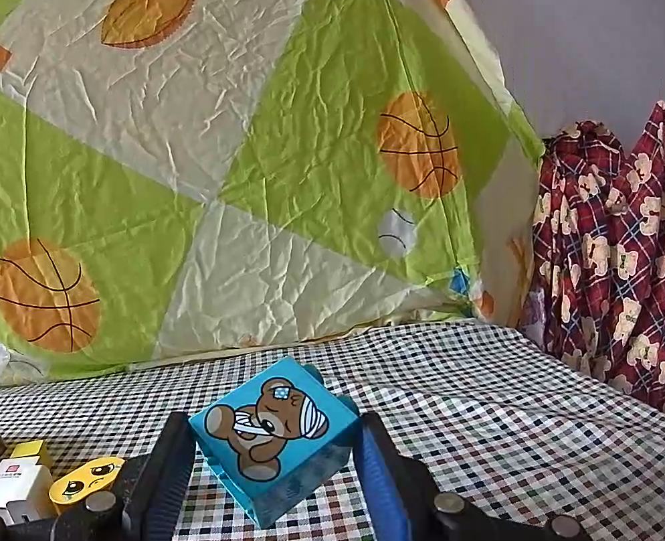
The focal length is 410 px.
Query: Tell me the distance from the viewpoint to the spot at pixel (329, 259).
Result: 54.2 centimeters
Query: The spot at pixel (49, 63): less than 94 centimeters from camera? Return a boolean.
Result: True
Query: Note to self: check how much farther the spot at pixel (437, 76) is from the camera than the spot at pixel (378, 501).
Result: 48.9 centimeters
Query: Camera-to-spot at pixel (562, 73) range?
Result: 64.9 centimeters
Query: From where this photo was taken, how far away is the spot at pixel (121, 382)?
Result: 46.3 centimeters
Query: camera to the spot at pixel (157, 417) distance pls
Result: 36.3 centimeters
Query: Work out how far the spot at pixel (437, 76) is from the spot at pixel (121, 382).
Result: 63.2 centimeters
Query: I need the actual distance from the spot at pixel (329, 259) to the spot at pixel (562, 73), not the on-screen one.
Result: 60.9 centimeters
